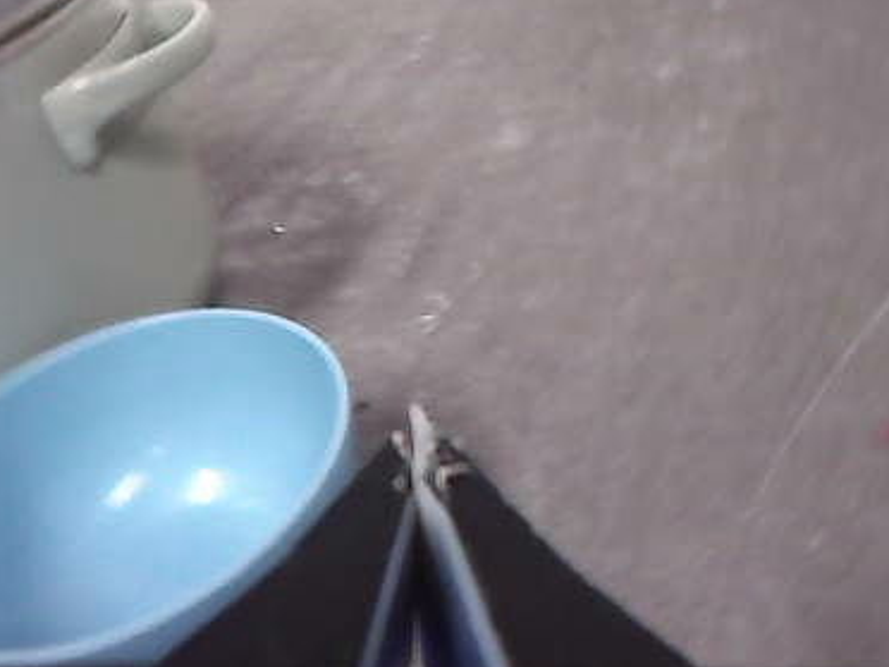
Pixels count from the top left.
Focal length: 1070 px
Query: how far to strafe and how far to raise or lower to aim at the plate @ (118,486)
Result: 88 mm to the left and 105 mm down
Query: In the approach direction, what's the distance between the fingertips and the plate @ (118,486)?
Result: 154 mm
